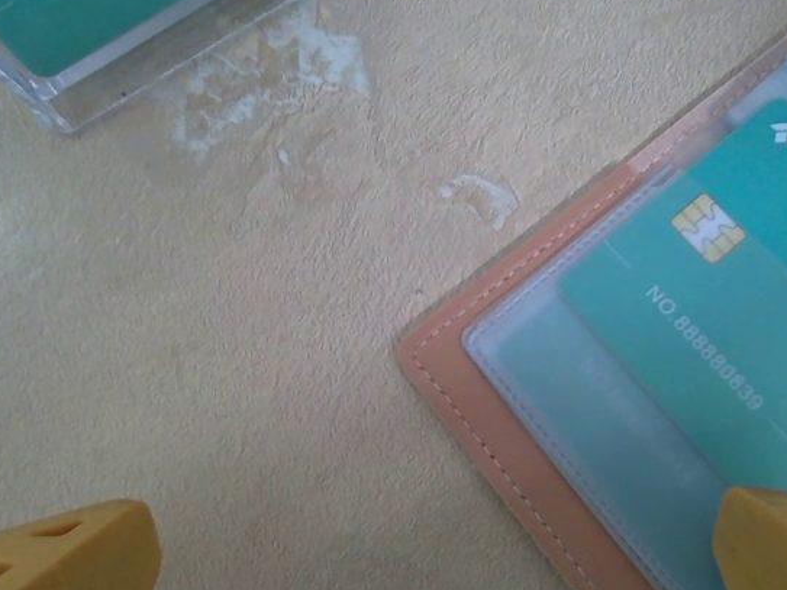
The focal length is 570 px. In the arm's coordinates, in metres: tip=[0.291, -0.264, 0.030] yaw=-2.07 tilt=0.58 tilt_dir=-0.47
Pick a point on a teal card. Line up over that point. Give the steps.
Teal card: at (741, 296)
Spot straight below the gripper: (430, 500)
Gap right in the picture ≈ 0.055 m
Gap up in the picture ≈ 0.037 m
Picture right, in the arm's axes = (cos(yaw), sin(yaw)) = (cos(-2.07), sin(-2.07)) = (-0.479, -0.878)
Picture up, in the arm's axes = (-sin(yaw), cos(yaw)) = (0.878, -0.479)
Move = gap right × picture right + gap up × picture up = 0.055 × (-0.479, -0.878) + 0.037 × (0.878, -0.479) = (0.006, -0.066) m
Goal = tip + move = (0.291, -0.264) + (0.006, -0.066) = (0.297, -0.330) m
Distance to move = √(0.006² + (-0.066)²) = 0.066 m
Lined up to begin with (within 0.02 m)? 0.066 ≥ 0.02, so no
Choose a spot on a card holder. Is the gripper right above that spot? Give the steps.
Card holder: at (615, 495)
Spot straight below the gripper: (430, 500)
Gap right in the picture ≈ 0.033 m
Gap up in the picture ≈ 0.003 m
Picture right, in the arm's axes = (cos(yaw), sin(yaw)) = (cos(-2.07), sin(-2.07)) = (-0.479, -0.878)
Picture up, in the arm's axes = (-sin(yaw), cos(yaw)) = (0.878, -0.479)
Move = gap right × picture right + gap up × picture up = 0.033 × (-0.479, -0.878) + 0.003 × (0.878, -0.479) = (-0.013, -0.030) m
Goal = tip + move = (0.291, -0.264) + (-0.013, -0.030) = (0.278, -0.294) m
Distance to move = √((-0.013)² + (-0.030)²) = 0.033 m
Lined up (within 0.02 m)? 0.033 ≥ 0.02, so no
